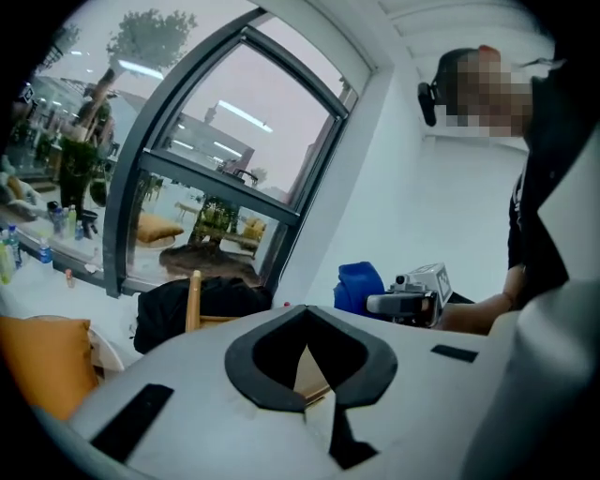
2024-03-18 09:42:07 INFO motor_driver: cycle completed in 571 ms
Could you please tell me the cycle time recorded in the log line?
The recorded cycle time is 571 ms.

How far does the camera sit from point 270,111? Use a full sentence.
In this image, the depth of point 270,111 is roughly 57.9 cm.

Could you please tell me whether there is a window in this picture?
Yes, there is a large window with dark frames.

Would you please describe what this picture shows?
A wide-angle view shows a white room with a large dark-framed window, an orange cushion, bottles on a white surface, a blue item, and a person in dark clothing on the right beside a grey device, with a dark gripper-like part in the foreground.

